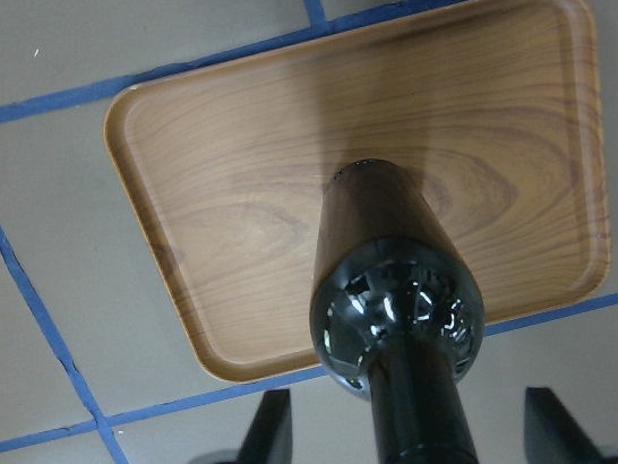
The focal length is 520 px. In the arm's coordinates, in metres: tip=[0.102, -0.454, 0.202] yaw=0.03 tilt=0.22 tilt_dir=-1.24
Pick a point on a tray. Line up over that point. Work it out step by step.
Tray: at (473, 93)
Where the gripper would land: (406, 413)
Error right in the picture: about 0.073 m
Error up in the picture: about 0.077 m
Picture right, in the arm's axes = (cos(yaw), sin(yaw)) = (cos(0.03), sin(0.03)) = (1.000, 0.030)
Picture up, in the arm's axes = (-sin(yaw), cos(yaw)) = (-0.030, 1.000)
Move = error right * picture right + error up * picture up = 0.073 * (1.000, 0.030) + 0.077 * (-0.030, 1.000) = (0.071, 0.079) m
New position = tip + move = (0.102, -0.454) + (0.071, 0.079) = (0.173, -0.375) m
Distance to move = sqrt(0.071^2 + 0.079^2) = 0.106 m
Already lined up (within 0.02 m)? 0.106 >= 0.02, so no
